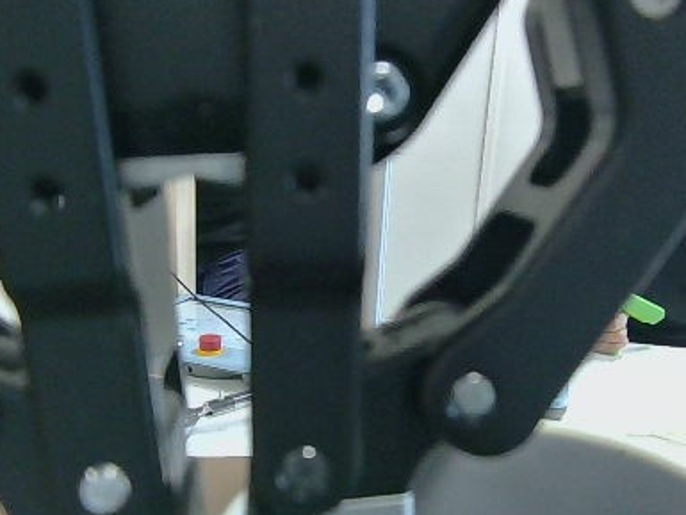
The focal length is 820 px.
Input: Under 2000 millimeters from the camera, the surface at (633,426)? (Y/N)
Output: Y.
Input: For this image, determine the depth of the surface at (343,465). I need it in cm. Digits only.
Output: 10.1
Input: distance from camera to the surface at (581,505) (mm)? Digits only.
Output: 148
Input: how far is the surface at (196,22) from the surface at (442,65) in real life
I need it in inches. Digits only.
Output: 1.1
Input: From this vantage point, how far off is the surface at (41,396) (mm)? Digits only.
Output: 94
